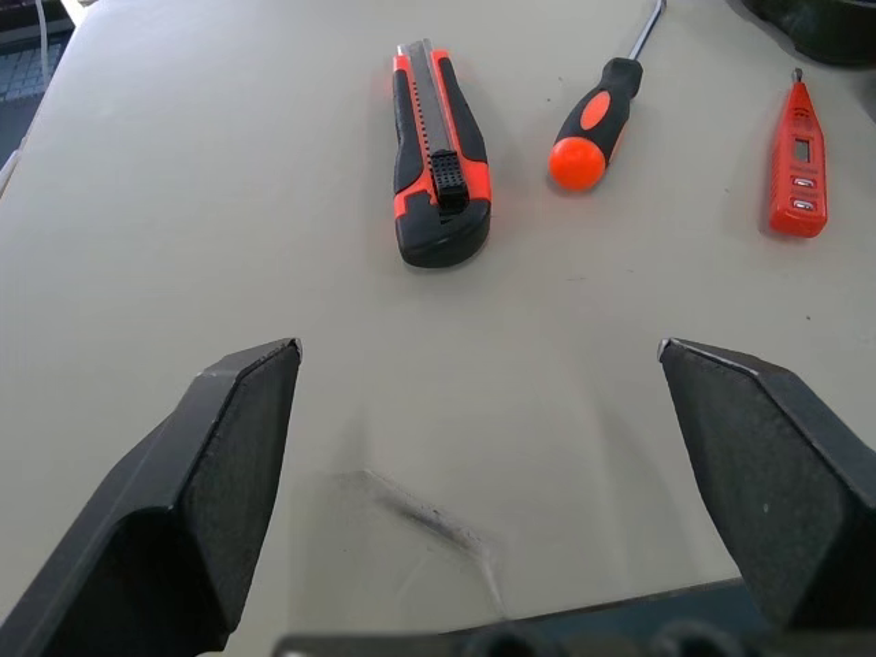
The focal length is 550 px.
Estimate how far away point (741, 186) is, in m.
0.204
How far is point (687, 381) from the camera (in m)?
0.096
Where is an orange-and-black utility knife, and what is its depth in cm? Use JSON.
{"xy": [442, 204], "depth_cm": 18.4}
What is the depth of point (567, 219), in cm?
19.9
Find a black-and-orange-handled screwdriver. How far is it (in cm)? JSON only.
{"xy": [589, 137], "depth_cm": 19.6}
